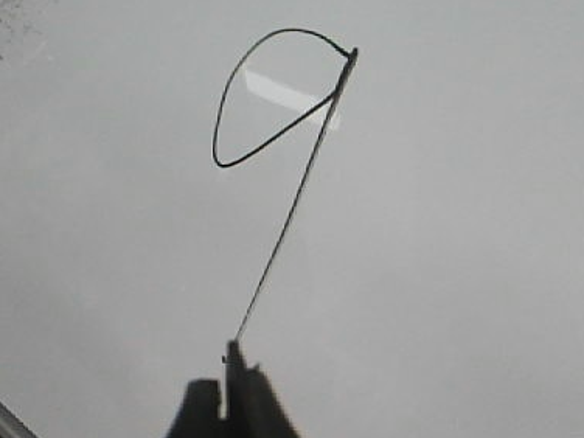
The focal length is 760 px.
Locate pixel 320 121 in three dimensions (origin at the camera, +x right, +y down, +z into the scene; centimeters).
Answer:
(1.6, -5.6, 44.4)

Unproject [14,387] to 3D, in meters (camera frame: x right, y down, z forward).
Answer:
(-0.197, 0.120, 0.529)

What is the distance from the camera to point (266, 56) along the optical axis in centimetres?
46.5

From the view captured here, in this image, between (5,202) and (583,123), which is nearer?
(583,123)

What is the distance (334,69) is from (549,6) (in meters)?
0.11

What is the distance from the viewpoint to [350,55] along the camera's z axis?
44.2cm

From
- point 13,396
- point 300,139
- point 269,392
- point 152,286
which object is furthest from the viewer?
point 13,396

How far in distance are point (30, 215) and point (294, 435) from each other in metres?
0.48

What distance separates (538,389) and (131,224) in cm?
26.4

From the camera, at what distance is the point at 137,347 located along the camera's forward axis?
0.48 metres

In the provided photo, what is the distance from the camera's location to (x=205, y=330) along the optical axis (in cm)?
46.5

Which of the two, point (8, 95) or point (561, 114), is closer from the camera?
point (561, 114)

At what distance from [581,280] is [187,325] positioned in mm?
225

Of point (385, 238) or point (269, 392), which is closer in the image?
point (269, 392)

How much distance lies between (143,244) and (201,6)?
15.7 centimetres

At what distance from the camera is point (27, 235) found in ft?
1.76

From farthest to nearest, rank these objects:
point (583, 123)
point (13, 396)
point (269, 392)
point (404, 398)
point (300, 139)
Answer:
point (13, 396)
point (300, 139)
point (404, 398)
point (583, 123)
point (269, 392)

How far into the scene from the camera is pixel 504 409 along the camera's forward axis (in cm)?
38.3

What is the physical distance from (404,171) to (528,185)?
0.06 meters

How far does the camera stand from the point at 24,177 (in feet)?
1.78

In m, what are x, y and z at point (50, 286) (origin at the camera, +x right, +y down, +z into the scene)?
(-0.169, 0.047, 0.523)

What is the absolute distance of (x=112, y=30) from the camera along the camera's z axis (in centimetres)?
51.7

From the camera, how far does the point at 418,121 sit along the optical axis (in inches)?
16.45
